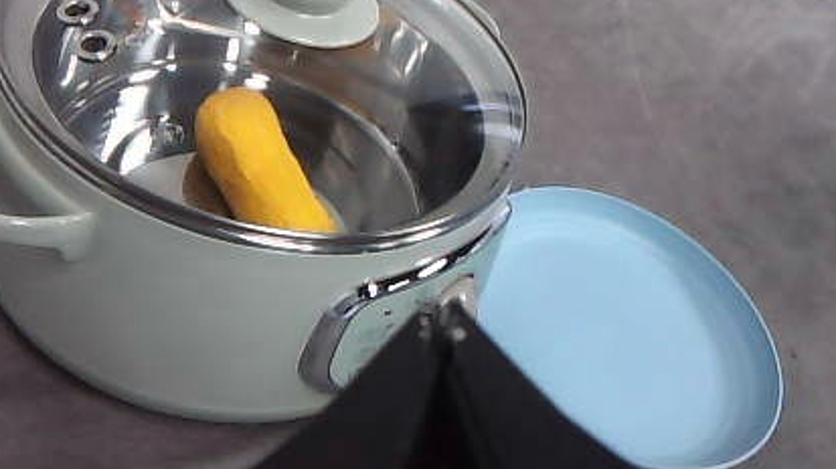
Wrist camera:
left/right distance from the fingertips to the yellow-orange corn at pixel (x=260, y=162) -> left by 8.6 cm
How far ahead of the fingertips is the yellow-orange corn at pixel (x=260, y=162), measured along the gripper's pointing direction? -> 29.5 cm
